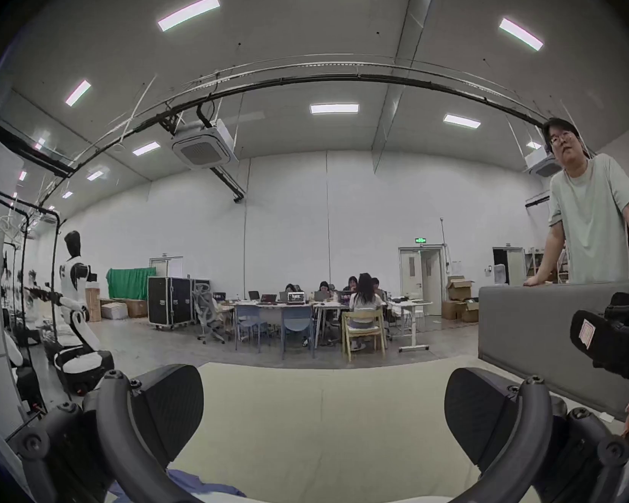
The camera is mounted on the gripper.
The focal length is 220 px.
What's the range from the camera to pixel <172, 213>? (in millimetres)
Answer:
Depth: 6834 mm.
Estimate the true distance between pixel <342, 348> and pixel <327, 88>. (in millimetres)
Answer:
It's about 5579 mm.
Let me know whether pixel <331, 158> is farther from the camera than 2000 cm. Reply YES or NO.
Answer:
NO
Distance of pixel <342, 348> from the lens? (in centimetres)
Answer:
I'd say 336 cm.
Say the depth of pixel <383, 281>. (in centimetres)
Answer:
593 cm from the camera.
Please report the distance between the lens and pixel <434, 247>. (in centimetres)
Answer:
Its depth is about 599 cm.
